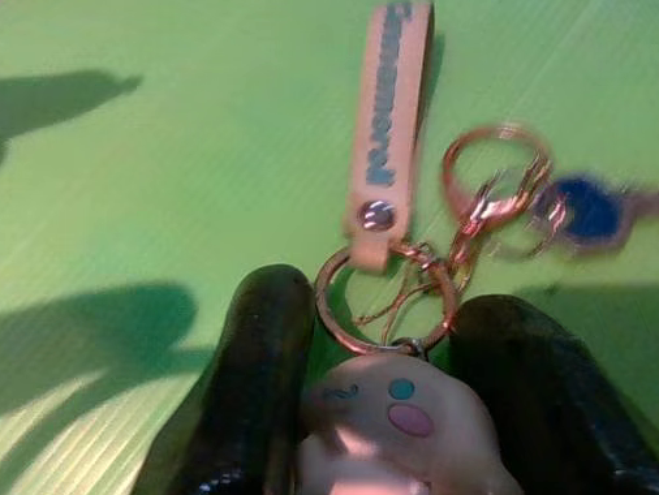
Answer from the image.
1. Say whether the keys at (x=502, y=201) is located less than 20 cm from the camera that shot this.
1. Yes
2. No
1
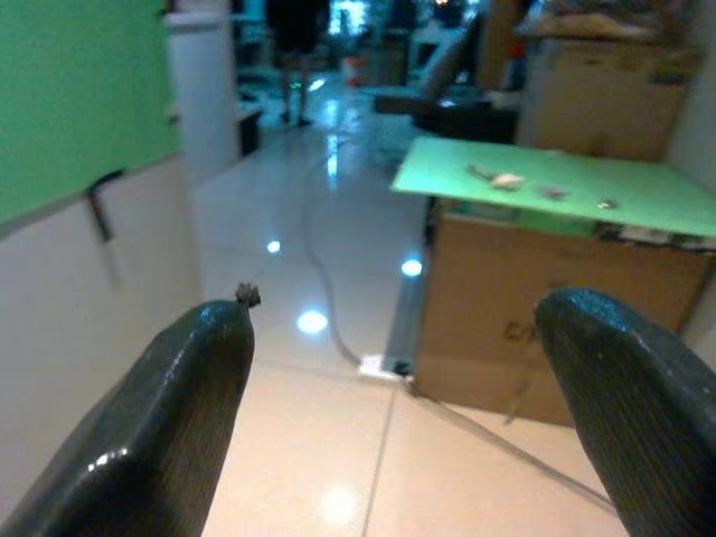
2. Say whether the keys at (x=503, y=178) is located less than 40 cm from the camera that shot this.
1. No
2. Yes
1
